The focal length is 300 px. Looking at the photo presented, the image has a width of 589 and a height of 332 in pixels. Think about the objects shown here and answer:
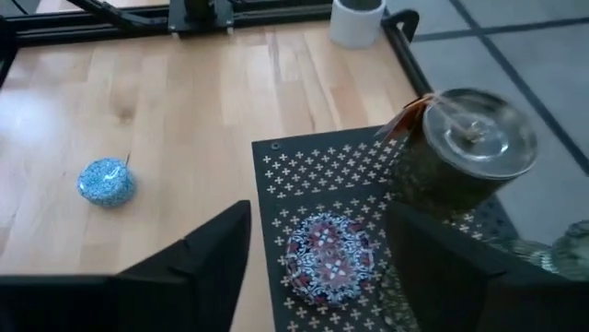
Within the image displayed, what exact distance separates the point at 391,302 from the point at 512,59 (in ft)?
7.16

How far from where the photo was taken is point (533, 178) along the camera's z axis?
139.0cm

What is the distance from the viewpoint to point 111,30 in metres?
0.57

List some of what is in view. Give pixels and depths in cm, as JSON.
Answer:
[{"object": "silvery holder", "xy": [465, 143], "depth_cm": 20.1}, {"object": "purple-speckled holder", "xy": [327, 258], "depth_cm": 20.3}]

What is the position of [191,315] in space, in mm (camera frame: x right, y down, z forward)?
(-20, 30, 58)

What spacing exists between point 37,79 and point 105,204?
0.32 metres

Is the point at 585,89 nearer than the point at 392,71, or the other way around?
the point at 392,71

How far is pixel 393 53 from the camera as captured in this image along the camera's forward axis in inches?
22.53

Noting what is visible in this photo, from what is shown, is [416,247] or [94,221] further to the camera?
[94,221]

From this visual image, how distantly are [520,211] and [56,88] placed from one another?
1.65m

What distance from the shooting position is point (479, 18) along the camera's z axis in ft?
6.67

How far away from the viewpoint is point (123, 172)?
38.9cm

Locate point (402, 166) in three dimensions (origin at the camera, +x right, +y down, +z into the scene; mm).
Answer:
(90, 2, 244)

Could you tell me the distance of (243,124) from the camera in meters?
0.48

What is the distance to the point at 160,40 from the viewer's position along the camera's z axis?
0.58m

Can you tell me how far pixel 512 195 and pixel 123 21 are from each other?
1582 millimetres

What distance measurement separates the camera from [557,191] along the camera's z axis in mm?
1357

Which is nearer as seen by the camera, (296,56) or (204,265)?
(204,265)
